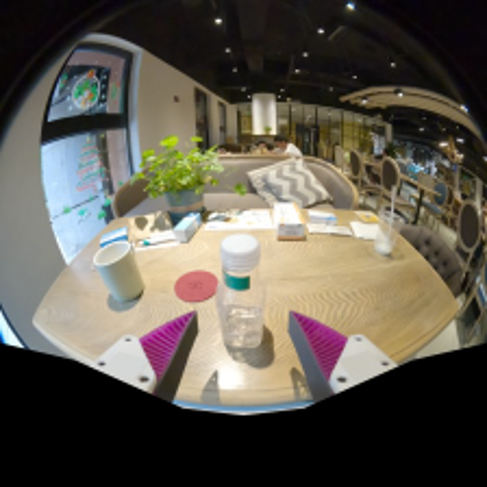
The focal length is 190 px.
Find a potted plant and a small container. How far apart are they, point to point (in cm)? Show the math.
Potted plant: pixel (172, 175), depth ~ 53.1 cm
Small container: pixel (240, 294), depth ~ 19.9 cm
Offset in the image plane ~ 34.0 cm
Depth offset = 53.1 - 19.9 = 33.2 cm
Total distance = sqrt(offset in the image plane**2 + depth offset**2) = sqrt(34.0**2 + 33.2**2) = 47.5 cm
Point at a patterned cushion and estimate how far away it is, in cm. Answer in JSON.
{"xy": [294, 181], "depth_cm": 127.9}
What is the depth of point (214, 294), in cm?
34.2
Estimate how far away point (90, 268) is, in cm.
40.3
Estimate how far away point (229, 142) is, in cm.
545.0
